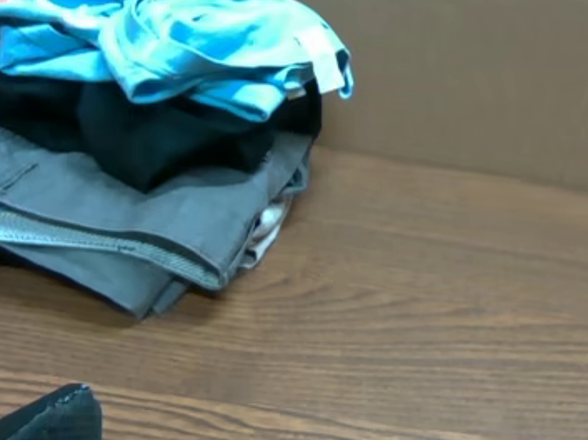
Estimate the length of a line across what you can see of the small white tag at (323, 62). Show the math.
Physical size ≈ 4.5 cm
Edge pixels: (309, 29), (335, 89)
Size in pixels = √((335 - 309)² + (89 - 29)²) = 65 px
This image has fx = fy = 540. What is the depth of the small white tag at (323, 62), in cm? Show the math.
Depth = focal length × physical size / size in pixels = 540 × 4.5 / 65 = 37.4 cm
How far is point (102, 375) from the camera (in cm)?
29.9
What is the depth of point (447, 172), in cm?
61.5
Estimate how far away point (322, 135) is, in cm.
61.5
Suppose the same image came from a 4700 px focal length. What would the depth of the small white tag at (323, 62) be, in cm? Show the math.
Depth = focal length × physical size / size in pixels = 4700 × 4.5 / 65 = 325.4 cm
